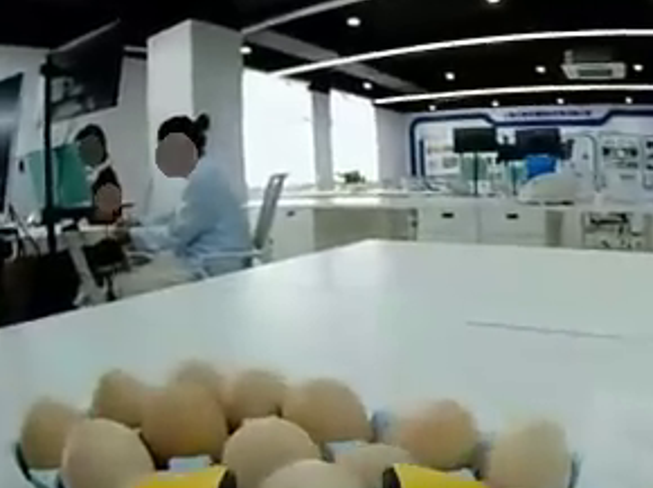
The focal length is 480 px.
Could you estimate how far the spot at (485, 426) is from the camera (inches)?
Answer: 10.9 inches or so.
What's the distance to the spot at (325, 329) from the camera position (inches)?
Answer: 19.8 inches.
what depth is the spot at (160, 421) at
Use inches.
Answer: Estimated at 7.8 inches.
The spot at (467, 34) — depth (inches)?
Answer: 197.7 inches.
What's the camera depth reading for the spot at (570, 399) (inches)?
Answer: Close to 11.7 inches.
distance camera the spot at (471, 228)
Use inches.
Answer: I'd estimate 107.5 inches.
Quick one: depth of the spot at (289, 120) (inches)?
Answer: The spot at (289, 120) sits about 224.0 inches away.
